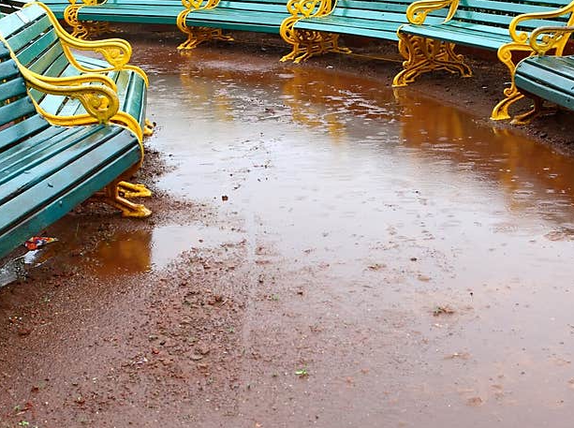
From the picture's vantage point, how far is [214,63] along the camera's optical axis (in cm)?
985

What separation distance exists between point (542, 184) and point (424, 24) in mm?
3410

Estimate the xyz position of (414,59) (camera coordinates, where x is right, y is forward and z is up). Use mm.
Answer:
(1122, 8136, 1362)

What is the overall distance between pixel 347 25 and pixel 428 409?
644cm

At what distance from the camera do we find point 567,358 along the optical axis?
10.7 feet

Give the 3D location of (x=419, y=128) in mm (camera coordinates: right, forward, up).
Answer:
(942, 6588, 608)

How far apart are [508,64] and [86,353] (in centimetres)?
430

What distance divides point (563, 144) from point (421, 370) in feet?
10.6

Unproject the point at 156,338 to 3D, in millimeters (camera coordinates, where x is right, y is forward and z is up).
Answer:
(-492, 3497, -470)

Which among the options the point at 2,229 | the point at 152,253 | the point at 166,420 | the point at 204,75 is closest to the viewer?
the point at 166,420

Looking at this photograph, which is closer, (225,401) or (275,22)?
(225,401)

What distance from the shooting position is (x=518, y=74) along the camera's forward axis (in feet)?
20.8

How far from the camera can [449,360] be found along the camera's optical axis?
3.27 m

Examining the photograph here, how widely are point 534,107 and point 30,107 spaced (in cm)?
359

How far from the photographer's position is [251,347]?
134 inches

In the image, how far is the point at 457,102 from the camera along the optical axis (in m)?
7.34

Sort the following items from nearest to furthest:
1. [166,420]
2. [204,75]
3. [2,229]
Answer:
[166,420] < [2,229] < [204,75]

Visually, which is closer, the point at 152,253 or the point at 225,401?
the point at 225,401

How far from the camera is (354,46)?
32.1ft

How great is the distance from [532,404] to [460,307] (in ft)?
2.48

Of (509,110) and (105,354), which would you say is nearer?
(105,354)

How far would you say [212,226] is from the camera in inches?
184

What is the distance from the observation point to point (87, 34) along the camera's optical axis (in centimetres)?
1226
